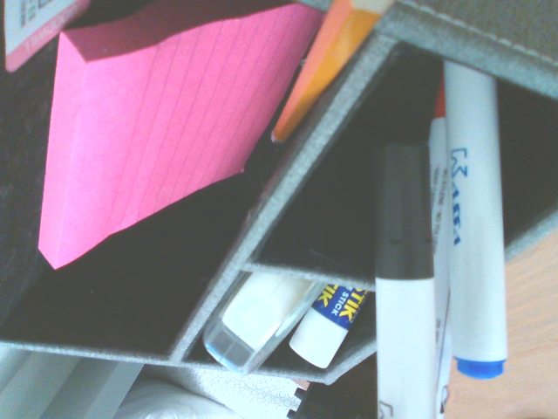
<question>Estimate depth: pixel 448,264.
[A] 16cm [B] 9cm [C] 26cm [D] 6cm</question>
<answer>[A] 16cm</answer>
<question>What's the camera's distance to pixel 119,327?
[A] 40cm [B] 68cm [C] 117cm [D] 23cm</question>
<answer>[D] 23cm</answer>
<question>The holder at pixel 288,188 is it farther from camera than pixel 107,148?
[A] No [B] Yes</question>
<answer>[A] No</answer>
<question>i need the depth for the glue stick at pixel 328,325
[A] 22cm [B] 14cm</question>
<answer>[A] 22cm</answer>
